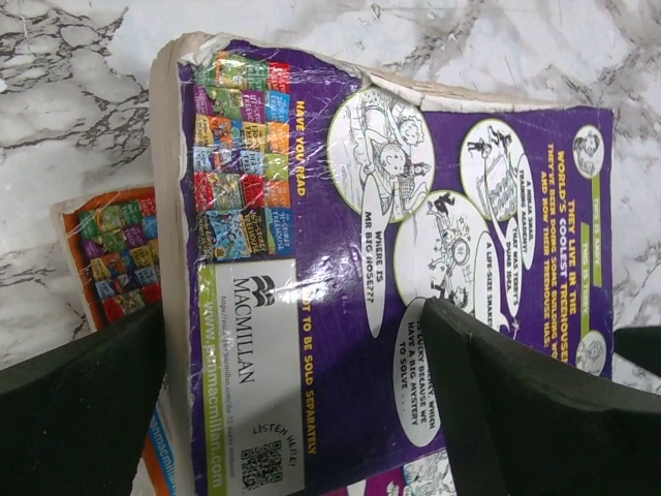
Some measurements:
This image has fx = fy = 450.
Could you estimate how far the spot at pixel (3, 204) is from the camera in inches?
approx. 6.1 inches
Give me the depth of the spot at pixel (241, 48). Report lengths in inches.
approx. 4.5 inches
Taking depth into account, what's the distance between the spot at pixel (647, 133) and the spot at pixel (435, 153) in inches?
approx. 13.6 inches
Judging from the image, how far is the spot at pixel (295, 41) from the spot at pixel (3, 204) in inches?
approx. 5.7 inches
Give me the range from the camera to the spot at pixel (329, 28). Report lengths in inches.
approx. 9.0 inches
